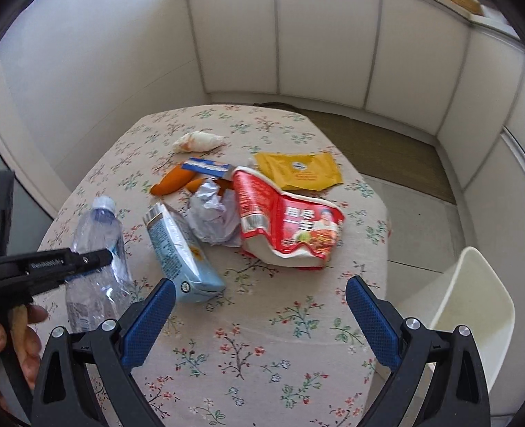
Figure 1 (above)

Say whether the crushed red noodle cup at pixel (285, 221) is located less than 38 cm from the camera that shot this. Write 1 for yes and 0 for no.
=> 1
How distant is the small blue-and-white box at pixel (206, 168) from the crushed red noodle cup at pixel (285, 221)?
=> My estimate is 10.7 cm.
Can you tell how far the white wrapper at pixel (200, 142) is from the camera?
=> 33.8 cm or so.
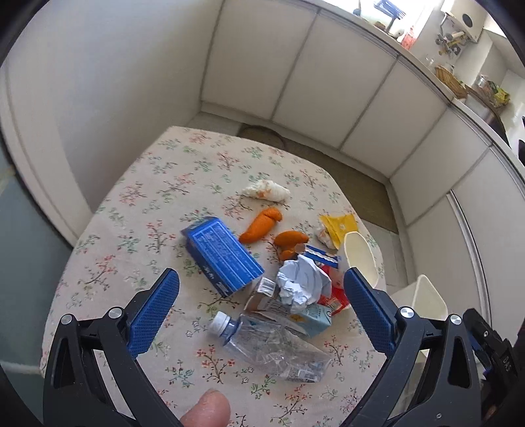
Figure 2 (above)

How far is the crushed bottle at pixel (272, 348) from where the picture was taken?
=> It's roughly 23.2 cm from the lens.
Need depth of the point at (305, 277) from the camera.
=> It's 26.2 cm away.
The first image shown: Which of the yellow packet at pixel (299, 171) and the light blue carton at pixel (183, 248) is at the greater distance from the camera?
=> Farther: the yellow packet
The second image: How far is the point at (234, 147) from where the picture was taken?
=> Approximately 45.7 cm.
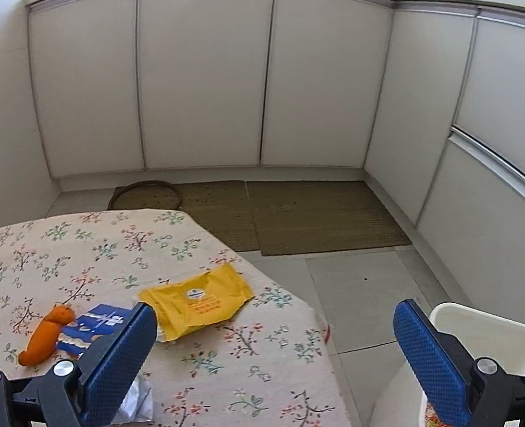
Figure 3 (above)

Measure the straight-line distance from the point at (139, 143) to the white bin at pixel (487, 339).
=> It comes to 105.0 cm.
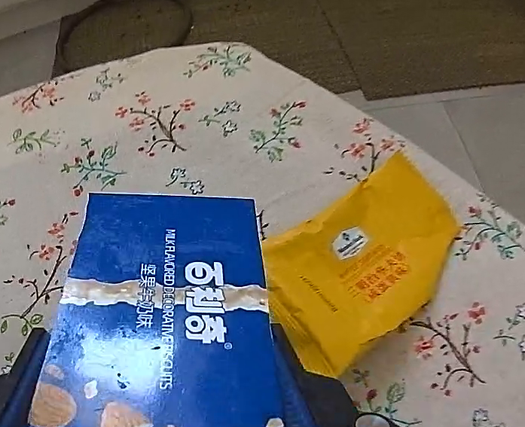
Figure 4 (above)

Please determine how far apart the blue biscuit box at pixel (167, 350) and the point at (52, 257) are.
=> Roughly 17.9 cm in a straight line.
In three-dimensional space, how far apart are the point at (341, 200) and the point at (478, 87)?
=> Around 53.6 cm.
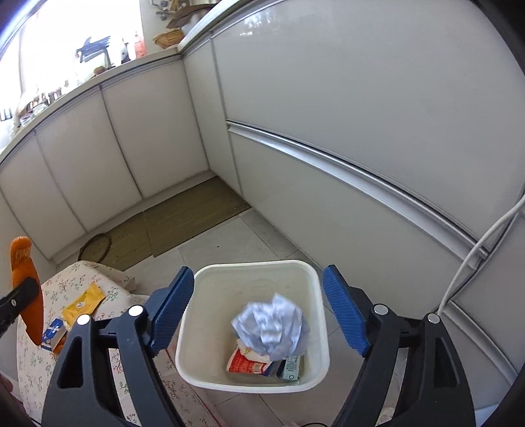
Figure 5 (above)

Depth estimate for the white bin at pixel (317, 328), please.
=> Depth: 27.0 cm.
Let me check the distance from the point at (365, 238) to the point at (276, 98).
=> Around 32.3 cm.
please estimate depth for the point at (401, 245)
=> 25.9 cm, roughly.
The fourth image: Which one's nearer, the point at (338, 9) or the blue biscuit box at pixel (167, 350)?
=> That would be the blue biscuit box at pixel (167, 350).
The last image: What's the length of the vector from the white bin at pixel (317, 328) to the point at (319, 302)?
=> Roughly 4.4 cm.
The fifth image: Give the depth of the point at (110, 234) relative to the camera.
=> The point at (110, 234) sits about 90.2 cm away.
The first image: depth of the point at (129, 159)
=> Close to 37.3 cm.
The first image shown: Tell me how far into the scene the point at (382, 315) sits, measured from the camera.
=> That's 6.9 cm.
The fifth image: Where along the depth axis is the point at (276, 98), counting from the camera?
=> 36.1 cm from the camera.
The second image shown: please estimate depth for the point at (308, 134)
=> Its depth is about 99.6 cm.
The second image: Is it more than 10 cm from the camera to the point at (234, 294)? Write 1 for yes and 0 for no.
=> 1
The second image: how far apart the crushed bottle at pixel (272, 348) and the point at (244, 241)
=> Roughly 17.7 cm.
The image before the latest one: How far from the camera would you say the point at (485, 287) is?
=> 23.2 cm.
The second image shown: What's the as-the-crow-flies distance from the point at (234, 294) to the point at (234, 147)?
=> Best guess: 32.9 cm.
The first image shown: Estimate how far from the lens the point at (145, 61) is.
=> About 54.1 cm from the camera.
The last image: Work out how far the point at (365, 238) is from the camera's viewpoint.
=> Roughly 33.3 cm.
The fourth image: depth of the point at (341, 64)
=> 68.8 cm, roughly.
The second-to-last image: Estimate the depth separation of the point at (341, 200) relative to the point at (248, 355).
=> Roughly 14.1 cm.
